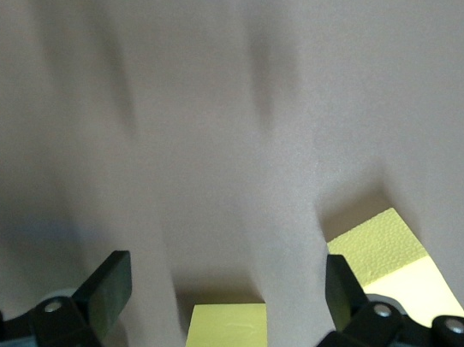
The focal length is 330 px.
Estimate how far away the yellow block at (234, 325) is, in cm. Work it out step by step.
Actual size ≈ 6.3 cm
Edges: (190, 325), (266, 325)
Apparent size = 266 - 190 = 76 px
Depth = focal length · actual size / apparent size = 330 · 6.3 / 76 = 27.4 cm
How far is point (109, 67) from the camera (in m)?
0.222
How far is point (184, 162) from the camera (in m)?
0.245
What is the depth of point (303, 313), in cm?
29.4
